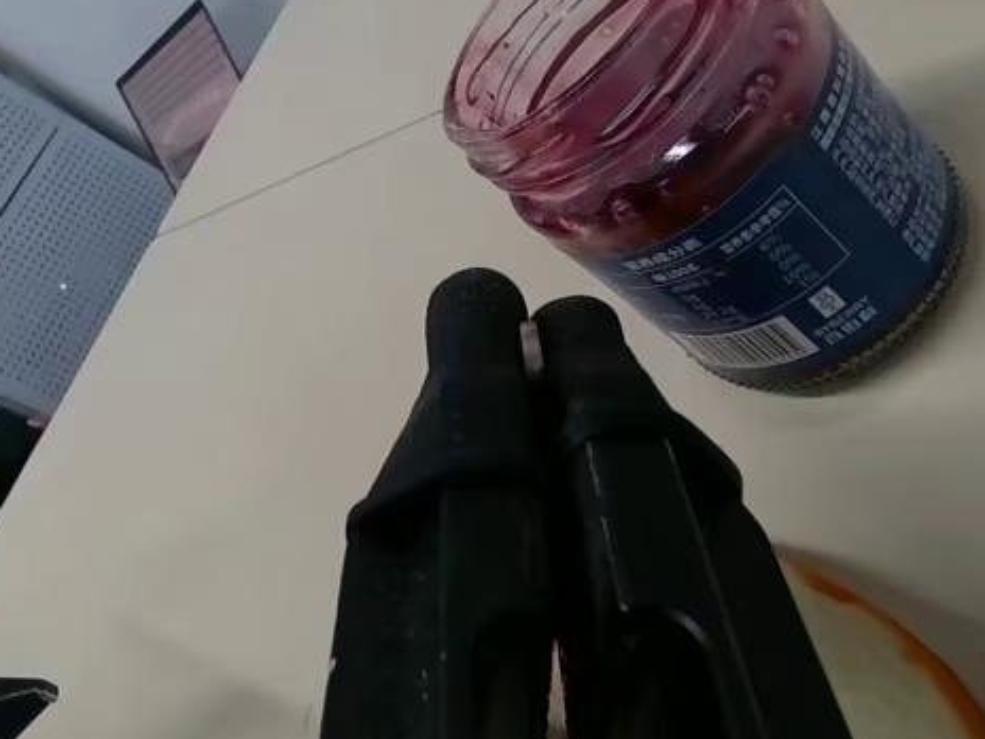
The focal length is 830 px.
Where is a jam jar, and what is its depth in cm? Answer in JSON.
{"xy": [671, 109], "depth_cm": 11.4}
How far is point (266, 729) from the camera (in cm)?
22.8
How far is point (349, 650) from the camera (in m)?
0.061
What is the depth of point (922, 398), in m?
0.139
